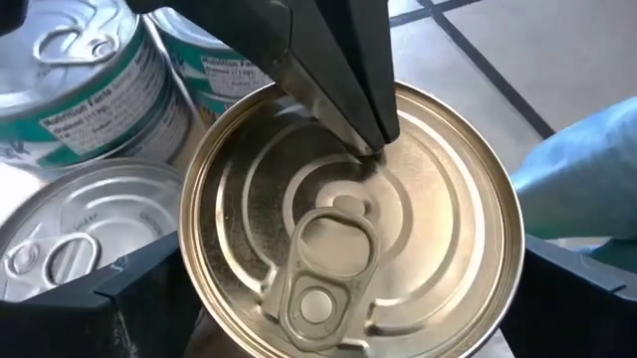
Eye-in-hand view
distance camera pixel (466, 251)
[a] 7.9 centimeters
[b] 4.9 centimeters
[a]
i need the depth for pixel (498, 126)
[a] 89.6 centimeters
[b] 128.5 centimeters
[b]
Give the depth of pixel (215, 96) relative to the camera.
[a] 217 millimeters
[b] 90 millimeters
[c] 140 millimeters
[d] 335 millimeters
[c]
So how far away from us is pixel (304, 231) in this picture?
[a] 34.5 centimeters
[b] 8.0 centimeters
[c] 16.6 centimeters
[b]
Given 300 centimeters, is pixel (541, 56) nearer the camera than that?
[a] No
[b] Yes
[b]
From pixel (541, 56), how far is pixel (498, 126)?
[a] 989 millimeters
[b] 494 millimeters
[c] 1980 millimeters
[b]
